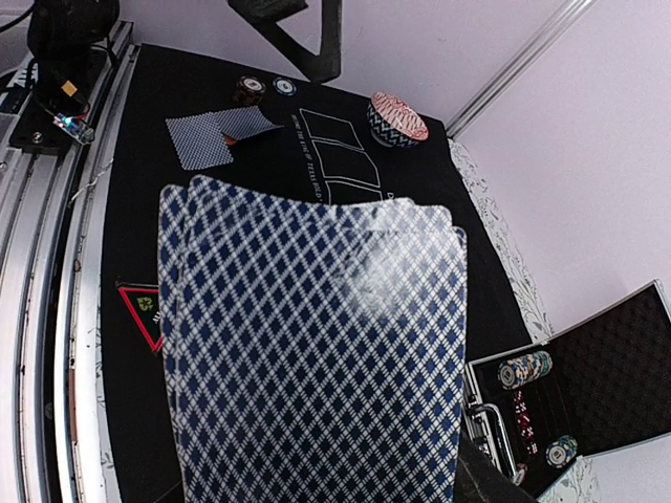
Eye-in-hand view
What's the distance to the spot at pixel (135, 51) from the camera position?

That's 432 millimetres.

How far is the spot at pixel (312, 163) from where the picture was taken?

455 millimetres.

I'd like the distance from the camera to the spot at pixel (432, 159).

It's roughly 648 millimetres from the lens.

